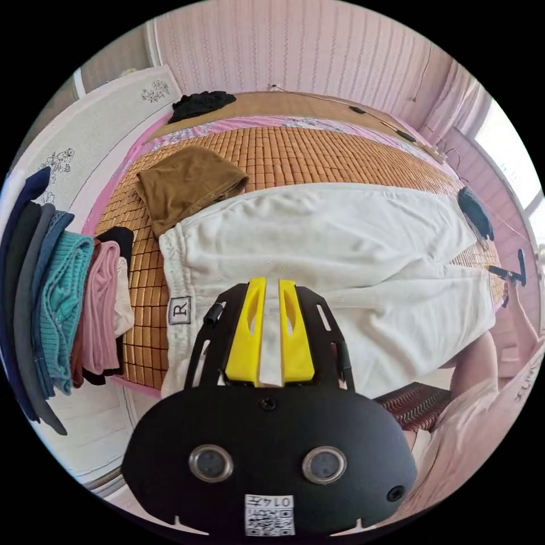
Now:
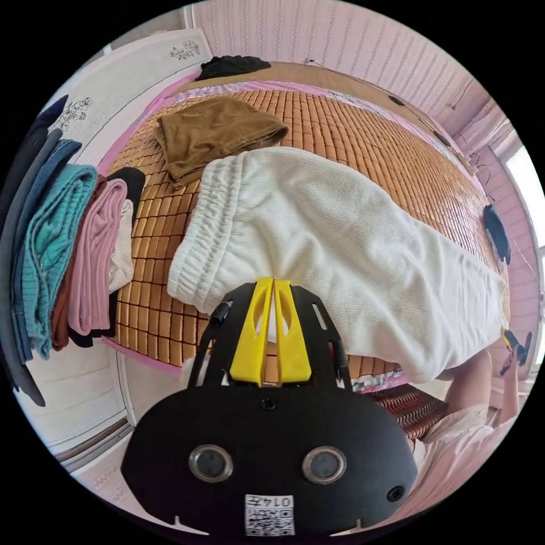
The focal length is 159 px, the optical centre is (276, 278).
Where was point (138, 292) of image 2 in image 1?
[140, 334]
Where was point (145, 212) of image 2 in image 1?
[137, 265]
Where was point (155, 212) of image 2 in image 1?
[146, 265]
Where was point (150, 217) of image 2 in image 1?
[142, 270]
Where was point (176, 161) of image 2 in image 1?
[158, 220]
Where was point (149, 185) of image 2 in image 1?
[138, 240]
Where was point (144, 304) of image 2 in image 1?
[146, 344]
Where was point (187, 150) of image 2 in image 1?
[166, 209]
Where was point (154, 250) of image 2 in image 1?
[149, 298]
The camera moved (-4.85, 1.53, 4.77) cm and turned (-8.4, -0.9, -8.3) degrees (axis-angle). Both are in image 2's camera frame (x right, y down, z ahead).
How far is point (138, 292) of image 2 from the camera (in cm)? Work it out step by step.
In image 1: (140, 334)
Lens distortion: too large to triangulate
Depth by eye ≈ 22.6 cm
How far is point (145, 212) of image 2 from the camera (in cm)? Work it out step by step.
In image 1: (137, 265)
Lens distortion: too large to triangulate
Depth by eye ≈ 25.3 cm
